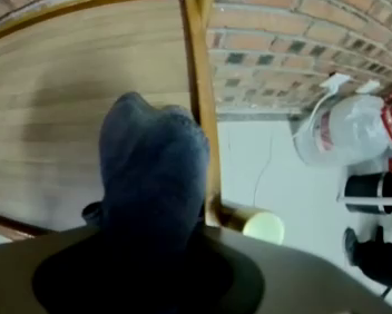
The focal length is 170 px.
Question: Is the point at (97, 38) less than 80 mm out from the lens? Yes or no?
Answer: No.

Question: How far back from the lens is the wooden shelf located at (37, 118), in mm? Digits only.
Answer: 116

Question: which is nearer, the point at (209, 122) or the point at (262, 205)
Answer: point at (209, 122)

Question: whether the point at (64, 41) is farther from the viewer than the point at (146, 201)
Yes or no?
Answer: Yes.

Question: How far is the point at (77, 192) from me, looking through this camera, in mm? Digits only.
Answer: 114

